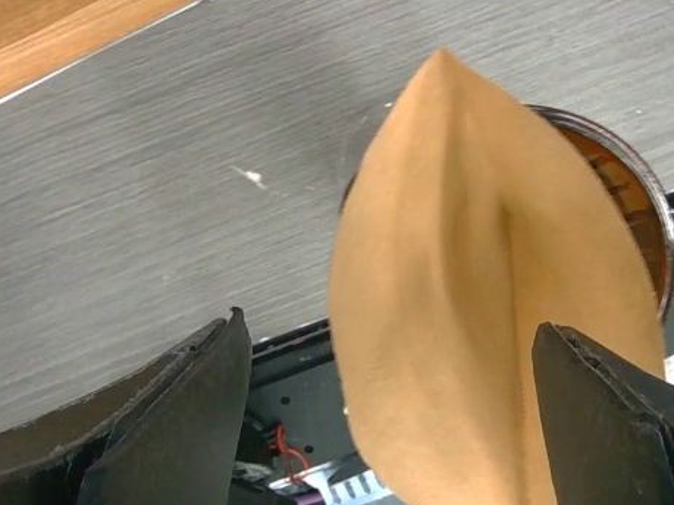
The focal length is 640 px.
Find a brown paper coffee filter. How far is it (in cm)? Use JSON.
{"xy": [488, 247], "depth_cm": 15.4}
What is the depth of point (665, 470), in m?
0.078
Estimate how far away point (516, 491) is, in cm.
16.7
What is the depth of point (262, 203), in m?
0.380
